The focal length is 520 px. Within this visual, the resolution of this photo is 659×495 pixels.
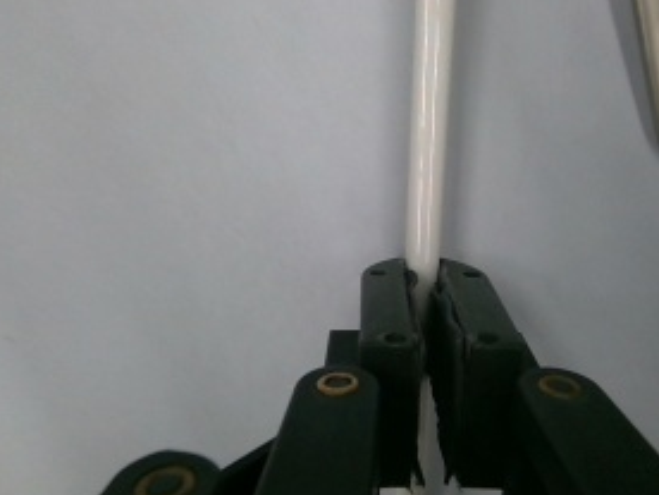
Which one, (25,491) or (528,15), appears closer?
(528,15)

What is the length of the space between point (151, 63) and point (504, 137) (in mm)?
73

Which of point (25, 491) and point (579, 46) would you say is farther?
point (25, 491)

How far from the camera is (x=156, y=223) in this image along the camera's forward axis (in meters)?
0.111

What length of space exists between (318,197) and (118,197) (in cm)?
4.2

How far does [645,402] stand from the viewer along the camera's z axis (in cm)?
10.2

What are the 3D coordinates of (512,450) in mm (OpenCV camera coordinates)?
(25, 27, 67)

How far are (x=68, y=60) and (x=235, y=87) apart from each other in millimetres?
35

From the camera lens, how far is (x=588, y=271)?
0.102 meters

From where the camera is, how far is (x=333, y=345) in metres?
0.083

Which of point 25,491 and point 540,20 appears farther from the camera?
point 25,491

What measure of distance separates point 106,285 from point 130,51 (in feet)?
0.160

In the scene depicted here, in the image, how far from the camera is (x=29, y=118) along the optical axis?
0.113 metres

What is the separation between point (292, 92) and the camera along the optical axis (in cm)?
10.6

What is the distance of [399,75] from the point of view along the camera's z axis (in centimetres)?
10.3

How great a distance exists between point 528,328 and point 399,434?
0.151 ft

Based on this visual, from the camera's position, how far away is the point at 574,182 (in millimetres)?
101

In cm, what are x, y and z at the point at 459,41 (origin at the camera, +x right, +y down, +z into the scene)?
(2.6, -4.0, 10.1)

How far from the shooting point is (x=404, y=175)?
104 millimetres

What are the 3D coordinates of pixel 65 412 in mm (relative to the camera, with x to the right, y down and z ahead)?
(-58, 36, 117)

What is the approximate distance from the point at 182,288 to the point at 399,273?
0.049 m
